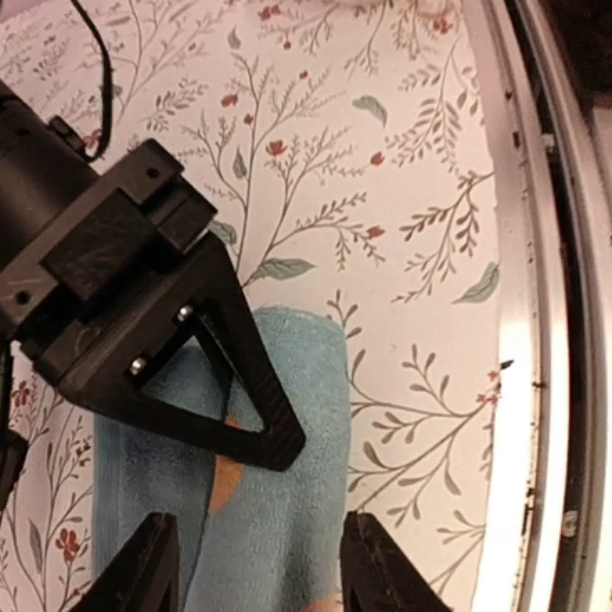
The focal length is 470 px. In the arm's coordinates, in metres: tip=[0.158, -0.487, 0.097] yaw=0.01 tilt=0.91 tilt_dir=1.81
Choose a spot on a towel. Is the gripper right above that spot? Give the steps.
Towel: pixel (258, 526)
Going straight down, the gripper lands at: (312, 520)
Offset right in the picture ~ -0.017 m
Offset up in the picture ~ -0.002 m
Picture right, in the arm's axes = (cos(yaw), sin(yaw)) = (cos(0.01), sin(0.01)) = (1.000, 0.010)
Picture up, in the arm's axes = (-sin(yaw), cos(yaw)) = (-0.010, 1.000)
Move = offset right * picture right + offset up * picture up = -0.017 * (1.000, 0.010) + (-0.002) * (-0.010, 1.000) = (-0.017, -0.002) m
New position = tip + move = (0.158, -0.487) + (-0.017, -0.002) = (0.141, -0.489) m
Length of the move = sqrt((-0.017)**2 + (-0.002)**2) = 0.017 m
Lined up (within 0.02 m)? 0.017 < 0.02, so yes
